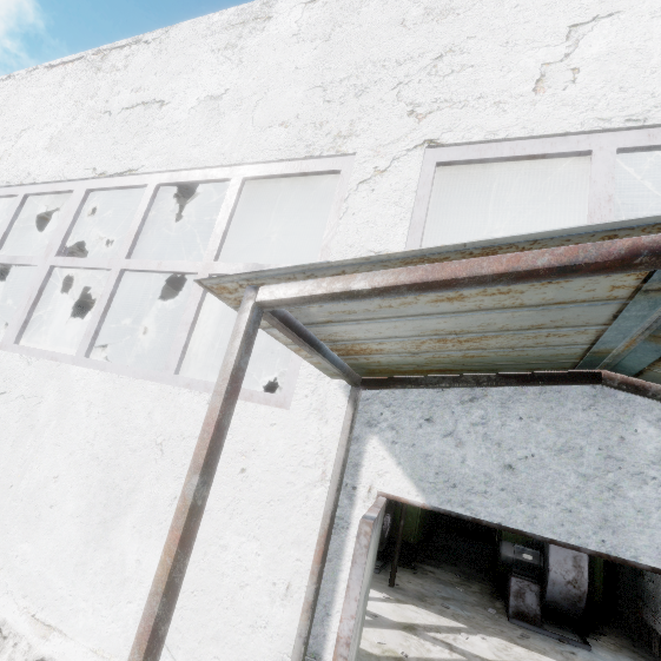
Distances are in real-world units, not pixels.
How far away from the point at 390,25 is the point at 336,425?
167 inches

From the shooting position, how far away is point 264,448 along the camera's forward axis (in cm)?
289

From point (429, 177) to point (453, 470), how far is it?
7.90 ft

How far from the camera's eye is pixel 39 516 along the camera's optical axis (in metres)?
3.43

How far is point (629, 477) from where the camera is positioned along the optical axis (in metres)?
2.05

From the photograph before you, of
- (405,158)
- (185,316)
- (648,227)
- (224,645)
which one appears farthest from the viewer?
(185,316)

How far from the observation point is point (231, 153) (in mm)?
4332

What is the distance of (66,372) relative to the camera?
400 centimetres

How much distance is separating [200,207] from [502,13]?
22.7 ft

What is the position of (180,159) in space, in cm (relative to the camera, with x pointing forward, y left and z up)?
(463, 179, 204)

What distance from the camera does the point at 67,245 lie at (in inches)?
199

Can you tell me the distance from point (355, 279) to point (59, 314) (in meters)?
25.1

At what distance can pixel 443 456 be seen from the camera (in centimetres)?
242

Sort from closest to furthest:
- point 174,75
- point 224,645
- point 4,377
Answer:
point 224,645 → point 4,377 → point 174,75

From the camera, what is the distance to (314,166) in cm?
385

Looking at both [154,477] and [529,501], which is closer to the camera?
[529,501]

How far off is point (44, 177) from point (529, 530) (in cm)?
729

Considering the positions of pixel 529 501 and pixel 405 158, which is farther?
pixel 405 158

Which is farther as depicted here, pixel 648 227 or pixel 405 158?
pixel 405 158

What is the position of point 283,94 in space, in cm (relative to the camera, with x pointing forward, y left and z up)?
(438, 53, 266)

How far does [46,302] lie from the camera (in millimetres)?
20600

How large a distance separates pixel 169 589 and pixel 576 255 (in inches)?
62.5

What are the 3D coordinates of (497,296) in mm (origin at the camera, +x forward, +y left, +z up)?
(1434, -638, 126)
